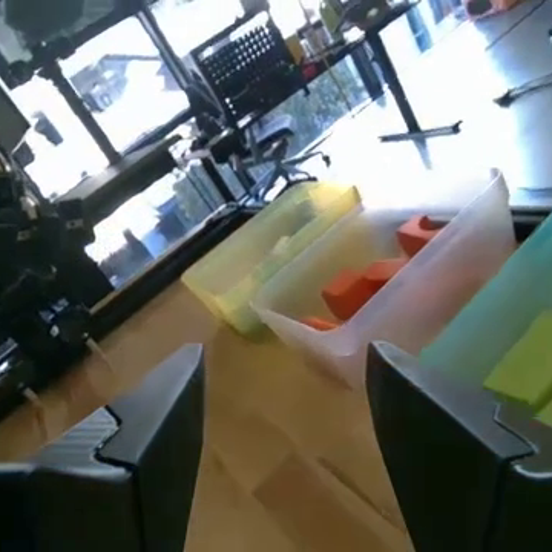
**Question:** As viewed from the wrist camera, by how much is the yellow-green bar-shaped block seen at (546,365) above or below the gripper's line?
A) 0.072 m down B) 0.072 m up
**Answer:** A) 0.072 m down

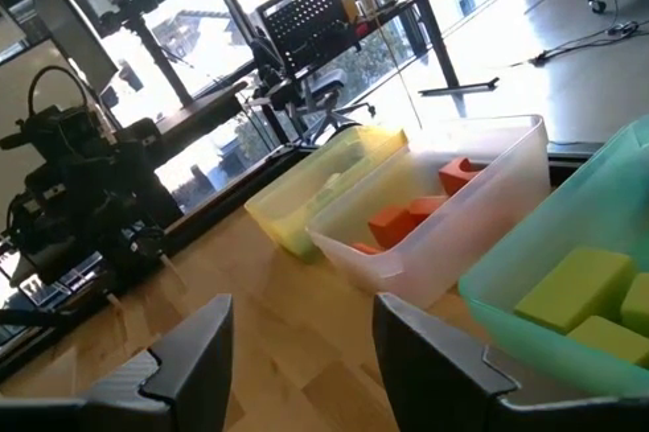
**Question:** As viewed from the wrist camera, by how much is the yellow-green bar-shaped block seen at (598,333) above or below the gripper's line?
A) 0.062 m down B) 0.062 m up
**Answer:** A) 0.062 m down

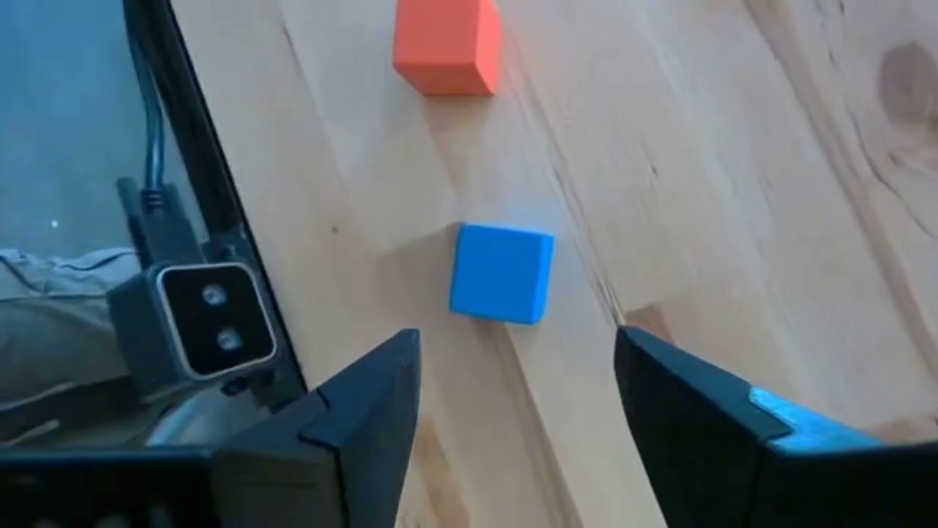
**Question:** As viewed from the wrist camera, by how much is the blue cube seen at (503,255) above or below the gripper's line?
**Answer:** 0.004 m up

